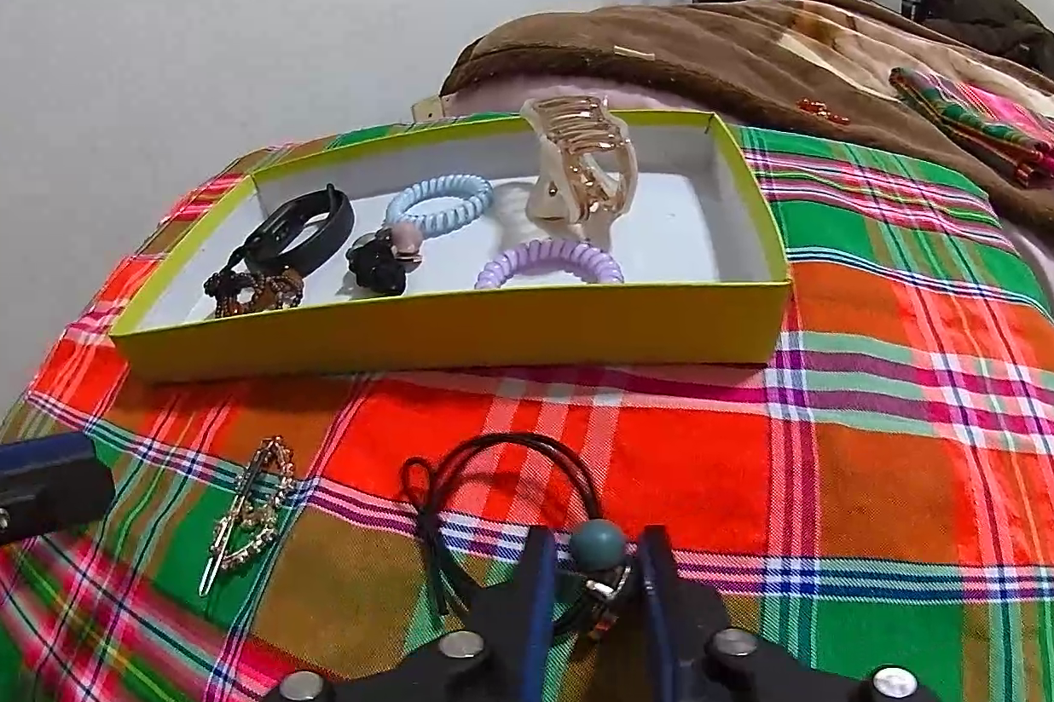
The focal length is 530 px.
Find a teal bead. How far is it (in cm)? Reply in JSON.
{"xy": [597, 545], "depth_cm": 11.6}
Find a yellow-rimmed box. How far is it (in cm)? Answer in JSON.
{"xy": [697, 245], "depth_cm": 20.6}
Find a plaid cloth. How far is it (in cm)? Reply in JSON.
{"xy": [910, 491], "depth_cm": 12.7}
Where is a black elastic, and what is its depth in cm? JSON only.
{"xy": [265, 253], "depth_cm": 22.1}
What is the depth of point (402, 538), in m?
0.13
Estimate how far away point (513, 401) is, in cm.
16.1
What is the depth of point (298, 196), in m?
0.24
